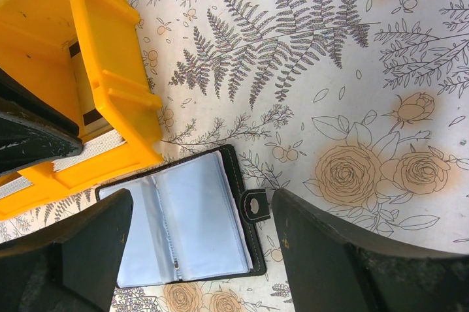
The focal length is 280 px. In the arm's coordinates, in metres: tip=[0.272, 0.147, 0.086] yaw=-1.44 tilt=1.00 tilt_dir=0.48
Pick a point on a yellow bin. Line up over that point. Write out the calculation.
Yellow bin: pixel (28, 32)
Spot straight below the gripper: (252, 185)
Offset right in the picture ≈ -0.202 m
Offset up in the picture ≈ 0.147 m
Picture right, in the arm's axes = (cos(yaw), sin(yaw)) = (cos(-1.44), sin(-1.44)) = (0.130, -0.991)
Picture up, in the arm's axes = (-sin(yaw), cos(yaw)) = (0.991, 0.130)
Move = offset right · picture right + offset up · picture up = -0.202 · (0.130, -0.991) + 0.147 · (0.991, 0.130) = (0.119, 0.219) m
Goal = tip + move = (0.272, 0.147) + (0.119, 0.219) = (0.391, 0.366) m
Length of the move = √(0.119² + 0.219²) = 0.249 m
Lined up to begin with (within 0.02 m)? 0.249 ≥ 0.02, so no
